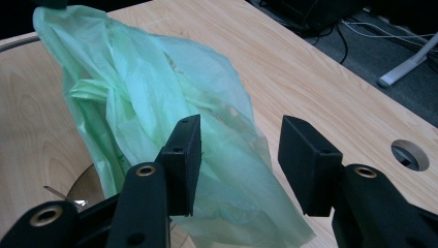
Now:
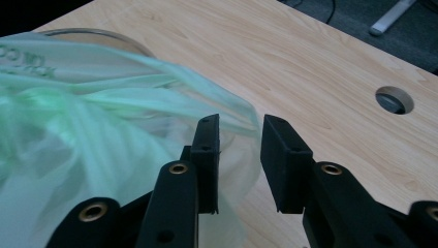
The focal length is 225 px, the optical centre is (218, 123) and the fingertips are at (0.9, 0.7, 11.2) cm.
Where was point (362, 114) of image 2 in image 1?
[376, 163]
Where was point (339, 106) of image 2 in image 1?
[354, 152]
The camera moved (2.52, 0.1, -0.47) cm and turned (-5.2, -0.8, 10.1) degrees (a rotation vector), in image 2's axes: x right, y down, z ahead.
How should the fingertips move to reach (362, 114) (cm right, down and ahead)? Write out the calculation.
In image 1: (376, 163)
Lens distortion: small
Without the rotation = (376, 163) rotated by (5.2, 0.8, -10.1) degrees = (383, 114)
Parallax in x = 383 − 362 = 21 px
Pixels from centre = 383 − 218 = 165 px
Depth = (focal length × move right − pixels from centre × move ahead) / parallax = (225 × 2.52 − 165 × (-0.47)) / 21 = (567 − (-77.55)) / 21 = 644.55 / 21 = 30.7 cm
Right of the camera = (x − centre x) × depth / focal length = (362 − 218) × 30.7 / 225 = 19.6 cm
Down from the camera = (y − centre y) × depth / focal length = (114 − 123) × 30.7 / 225 = -1.2 cm
Offset = (right, down, depth) − fingertips = (19.6, -1.2, 30.7) − (0.9, 0.7, 11.2) = (18.7, -1.9, 19.5) cm
Between the fingers? no
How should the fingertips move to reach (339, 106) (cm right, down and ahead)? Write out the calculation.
In image 1: (354, 152)
Lens distortion: small
Without the rotation = (354, 152) rotated by (5.2, 0.8, -10.1) degrees = (359, 107)
Parallax in x = 359 − 339 = 20 px
Pixels from centre = 359 − 218 = 141 px
Depth = (focal length × move right − pixels from centre × move ahead) / parallax = (225 × 2.52 − 141 × (-0.47)) / 20 = (567 − (-66.27)) / 20 = 633.27 / 20 = 31.7 cm
Right of the camera = (x − centre x) × depth / focal length = (339 − 218) × 31.7 / 225 = 17.0 cm
Down from the camera = (y − centre y) × depth / focal length = (106 − 123) × 31.7 / 225 = -2.4 cm
Offset = (right, down, depth) − fingertips = (17.0, -2.4, 31.7) − (0.9, 0.7, 11.2) = (16.1, -3.1, 20.5) cm
Between the fingers? no
